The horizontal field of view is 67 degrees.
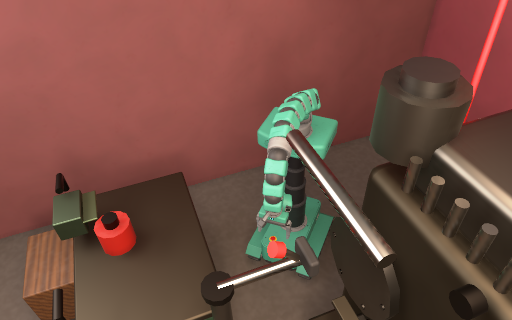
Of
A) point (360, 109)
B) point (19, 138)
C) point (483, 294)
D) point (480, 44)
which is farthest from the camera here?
point (360, 109)

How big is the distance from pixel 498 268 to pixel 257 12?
2002 mm

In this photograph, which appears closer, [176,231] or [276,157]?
[276,157]

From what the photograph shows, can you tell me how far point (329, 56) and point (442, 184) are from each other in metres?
2.032

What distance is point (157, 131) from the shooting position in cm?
275.0

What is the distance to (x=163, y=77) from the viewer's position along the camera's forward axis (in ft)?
8.241

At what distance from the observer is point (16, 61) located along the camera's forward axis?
2.141 m

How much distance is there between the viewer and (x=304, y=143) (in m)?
1.219

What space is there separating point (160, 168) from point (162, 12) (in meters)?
1.185

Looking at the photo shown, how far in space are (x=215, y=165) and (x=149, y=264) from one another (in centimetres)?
130.1

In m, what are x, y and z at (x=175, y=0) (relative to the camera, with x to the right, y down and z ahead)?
(-0.469, -0.930, 2.243)

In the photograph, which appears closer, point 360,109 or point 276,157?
point 276,157

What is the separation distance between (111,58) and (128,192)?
81.6 cm

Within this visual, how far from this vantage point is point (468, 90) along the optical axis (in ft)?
3.619

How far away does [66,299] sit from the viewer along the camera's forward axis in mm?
2218

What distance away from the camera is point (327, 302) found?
7.812 feet

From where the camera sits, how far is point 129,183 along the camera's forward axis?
2.948 meters

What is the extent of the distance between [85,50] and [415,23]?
93.97 inches

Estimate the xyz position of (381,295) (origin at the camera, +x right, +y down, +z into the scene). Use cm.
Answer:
(46.2, 49.9, 141.6)

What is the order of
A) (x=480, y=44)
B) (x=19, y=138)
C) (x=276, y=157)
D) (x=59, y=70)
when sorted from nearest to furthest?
(x=276, y=157) < (x=59, y=70) < (x=19, y=138) < (x=480, y=44)

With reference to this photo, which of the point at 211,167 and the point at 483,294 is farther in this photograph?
the point at 211,167

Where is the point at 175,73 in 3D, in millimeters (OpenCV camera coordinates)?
(-528, -568, 2525)

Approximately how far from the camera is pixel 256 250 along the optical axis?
2.549 meters
